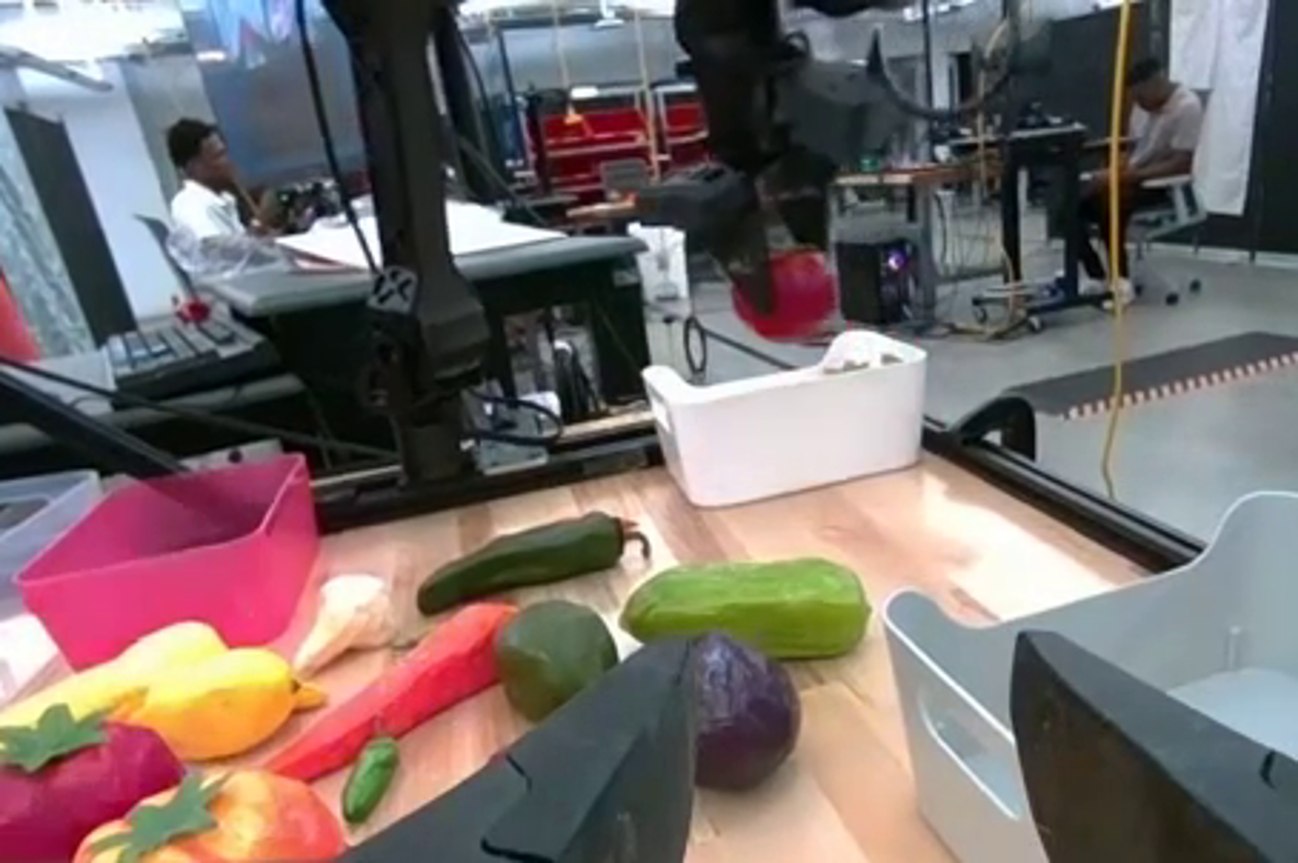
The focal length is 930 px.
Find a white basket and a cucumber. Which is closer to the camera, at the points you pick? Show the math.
White basket: pixel (776, 432), depth ≈ 65.0 cm
Cucumber: pixel (790, 604), depth ≈ 44.0 cm
Depths: 44.0 < 65.0
Closer: cucumber
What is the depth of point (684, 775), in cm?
9.6
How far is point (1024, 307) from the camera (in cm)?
468.2
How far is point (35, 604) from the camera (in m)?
0.49
